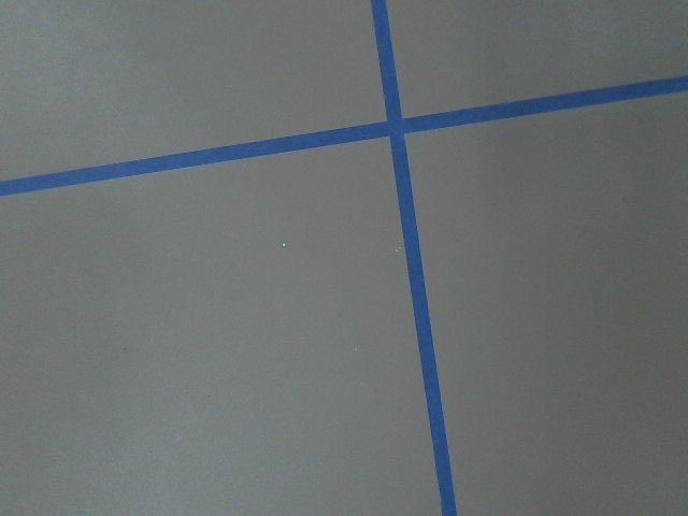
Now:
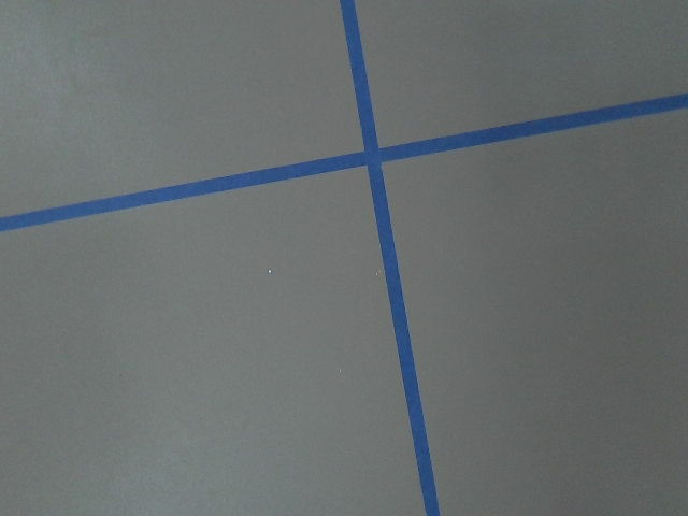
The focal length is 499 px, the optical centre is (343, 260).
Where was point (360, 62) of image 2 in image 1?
[385, 27]
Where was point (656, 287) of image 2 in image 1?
[685, 270]
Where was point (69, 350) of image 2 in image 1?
[71, 324]
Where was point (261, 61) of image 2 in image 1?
[280, 23]
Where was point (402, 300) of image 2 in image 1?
[422, 278]
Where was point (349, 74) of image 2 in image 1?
[373, 39]
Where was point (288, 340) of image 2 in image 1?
[302, 317]
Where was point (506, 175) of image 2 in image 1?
[535, 150]
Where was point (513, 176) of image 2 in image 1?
[541, 152]
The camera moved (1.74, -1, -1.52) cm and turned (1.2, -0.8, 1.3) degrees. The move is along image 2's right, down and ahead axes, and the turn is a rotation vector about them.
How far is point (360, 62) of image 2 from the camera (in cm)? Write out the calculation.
Match in image 1: (385, 27)
Lens distortion: small
Without the rotation = (385, 27) rotated by (-1.2, 0.8, -1.3) degrees = (386, 38)
Shift in x = 386 - 360 = 26 px
Pixels from centre = 386 - 343 = 43 px
Depth = (focal length * move right - pixels from centre * move ahead) / shift = (499 * 1.74 - 43 * (-1.52)) / 26 = (868.26 - (-65.36)) / 26 = 933.62 / 26 = 35.9 cm
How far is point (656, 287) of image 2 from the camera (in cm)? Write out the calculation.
Match in image 1: (685, 270)
Lens distortion: small
Without the rotation = (685, 270) rotated by (-1.2, 0.8, -1.3) degrees = (696, 273)
Shift in x = 696 - 656 = 40 px
Pixels from centre = 696 - 343 = 353 px
Depth = (focal length * move right - pixels from centre * move ahead) / shift = (499 * 1.74 - 353 * (-1.52)) / 40 = (868.26 - (-536.56)) / 40 = 1404.82 / 40 = 35.1 cm
